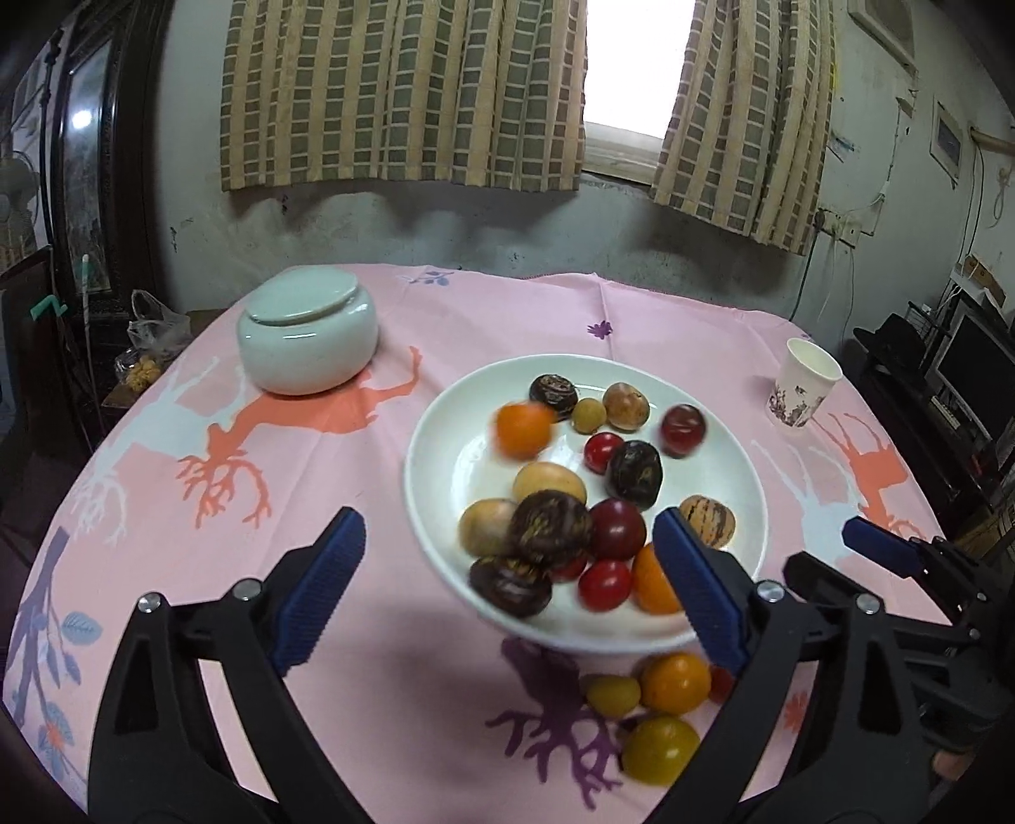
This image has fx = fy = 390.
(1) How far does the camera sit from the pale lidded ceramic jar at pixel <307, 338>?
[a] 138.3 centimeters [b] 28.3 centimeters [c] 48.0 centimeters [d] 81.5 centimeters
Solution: b
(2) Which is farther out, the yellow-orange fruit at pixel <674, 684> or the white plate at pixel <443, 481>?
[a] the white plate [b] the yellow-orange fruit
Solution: a
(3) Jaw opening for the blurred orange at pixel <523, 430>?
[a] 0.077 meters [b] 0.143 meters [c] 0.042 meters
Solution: c
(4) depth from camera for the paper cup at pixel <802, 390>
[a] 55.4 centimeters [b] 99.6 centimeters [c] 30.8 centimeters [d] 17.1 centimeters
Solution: c
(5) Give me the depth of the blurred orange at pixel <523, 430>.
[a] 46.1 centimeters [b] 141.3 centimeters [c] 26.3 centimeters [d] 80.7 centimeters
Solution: c
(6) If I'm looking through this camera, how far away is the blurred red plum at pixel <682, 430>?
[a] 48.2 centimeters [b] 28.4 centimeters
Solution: b
